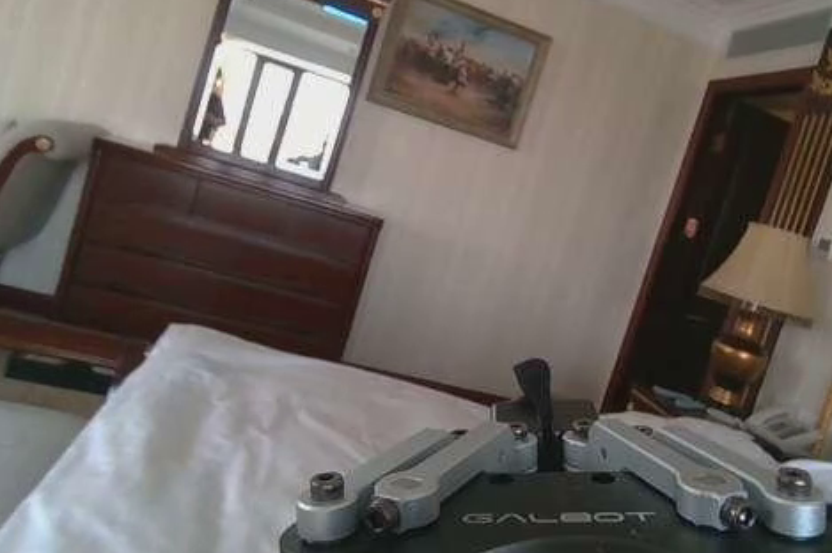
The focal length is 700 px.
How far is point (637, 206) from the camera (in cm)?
389.8
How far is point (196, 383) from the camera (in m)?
1.247
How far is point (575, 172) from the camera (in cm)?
376.3
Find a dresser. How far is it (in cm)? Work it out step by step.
Position in the image: (183, 238)
Edge pixels: (78, 224), (358, 294)
Span in pixels = √((358 − 78)² + (294 − 224)²) = 289 px
Real span ≈ 112.5 cm
Depth = focal length × real span ÷ span in pixels = 700 × 112.5 ÷ 289 = 272.5 cm
